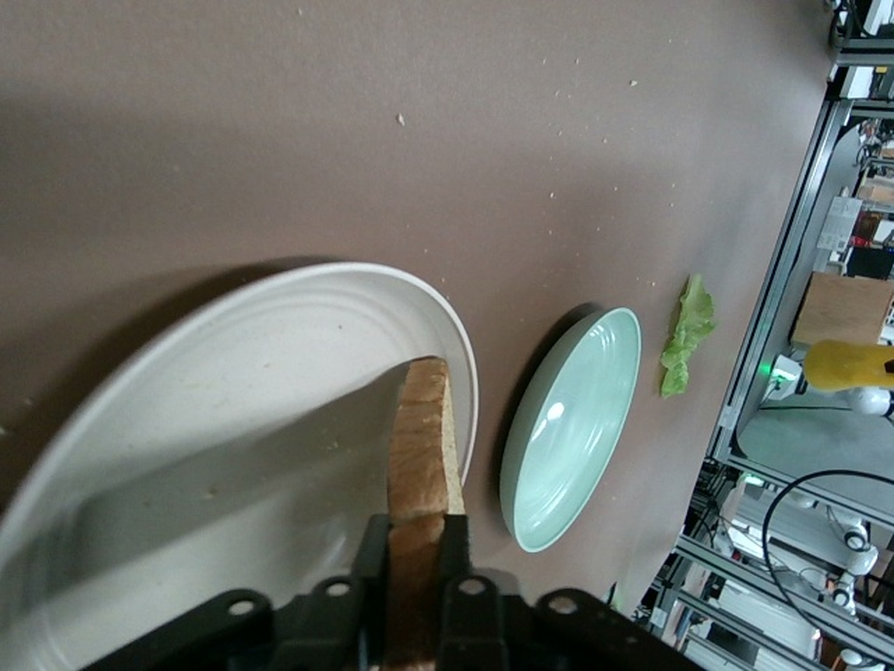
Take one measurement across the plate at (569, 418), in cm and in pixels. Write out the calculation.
Physical size ≈ 19.4 cm
Edges: (517, 542), (617, 309)
Apparent size = √((617 − 517)² + (542 − 309)²) = 254 px
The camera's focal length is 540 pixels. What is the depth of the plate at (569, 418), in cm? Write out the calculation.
Depth = focal length × physical size ÷ apparent size = 540 × 19.4 ÷ 254 = 41.2 cm
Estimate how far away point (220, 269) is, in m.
0.169
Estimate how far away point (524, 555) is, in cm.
49.5
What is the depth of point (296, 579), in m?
0.236
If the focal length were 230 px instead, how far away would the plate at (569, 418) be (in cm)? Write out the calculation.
Depth = focal length × physical size ÷ apparent size = 230 × 19.4 ÷ 254 = 17.6 cm
